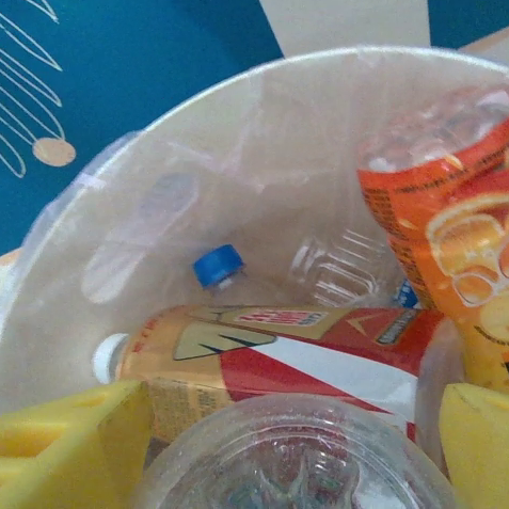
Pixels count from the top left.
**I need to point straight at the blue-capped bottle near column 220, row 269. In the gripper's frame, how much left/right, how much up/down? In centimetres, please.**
You'd move 4.5 cm left and 5.1 cm down.

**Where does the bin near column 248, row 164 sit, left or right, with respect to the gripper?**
For the bin near column 248, row 164, it's left.

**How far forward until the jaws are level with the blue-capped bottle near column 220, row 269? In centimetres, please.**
Estimated 15.4 cm.

